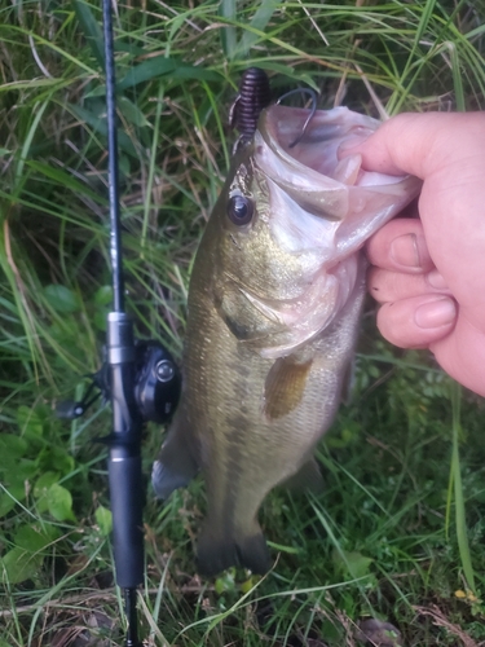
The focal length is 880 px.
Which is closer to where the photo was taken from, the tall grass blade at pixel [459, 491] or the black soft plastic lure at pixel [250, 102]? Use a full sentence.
In the comparison between the tall grass blade at pixel [459, 491] and the black soft plastic lure at pixel [250, 102], the closer to the camera is the black soft plastic lure.
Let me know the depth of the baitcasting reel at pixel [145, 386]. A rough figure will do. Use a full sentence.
In camera coordinates, the baitcasting reel at pixel [145, 386] has a depth of 61 centimetres.
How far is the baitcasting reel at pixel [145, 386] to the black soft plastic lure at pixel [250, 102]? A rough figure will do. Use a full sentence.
A string stretched from the baitcasting reel at pixel [145, 386] to the black soft plastic lure at pixel [250, 102] would measure 20 centimetres.
